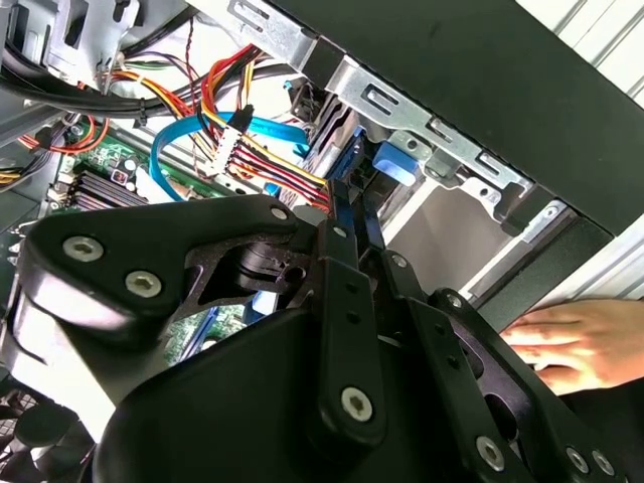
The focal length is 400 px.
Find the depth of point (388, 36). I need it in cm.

Roughly 11.3 centimeters.

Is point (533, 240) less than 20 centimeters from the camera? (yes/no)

Yes

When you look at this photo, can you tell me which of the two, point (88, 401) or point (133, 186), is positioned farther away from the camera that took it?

Point (133, 186) lies farther out.

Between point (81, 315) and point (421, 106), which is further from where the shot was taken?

It would be point (421, 106).

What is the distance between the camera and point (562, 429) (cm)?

Its depth is about 8.7 centimeters.

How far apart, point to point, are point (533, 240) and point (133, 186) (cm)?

Looks like 27.3 centimeters.

